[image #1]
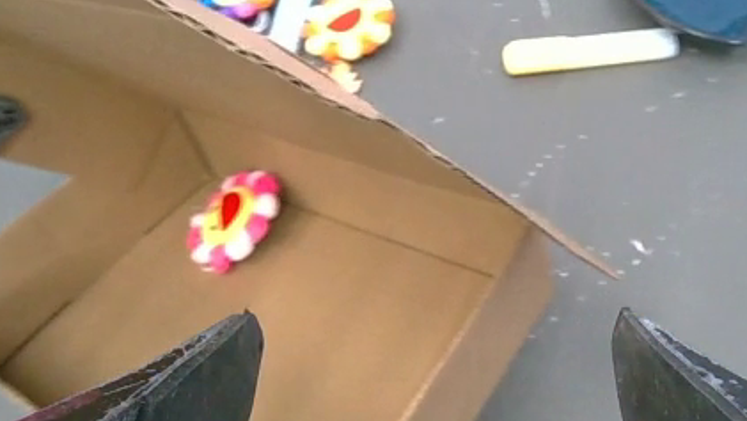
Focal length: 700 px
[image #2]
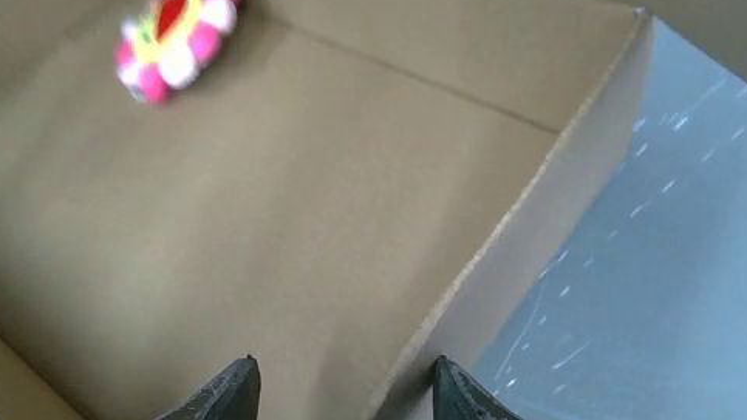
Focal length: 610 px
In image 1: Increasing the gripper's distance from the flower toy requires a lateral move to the right.
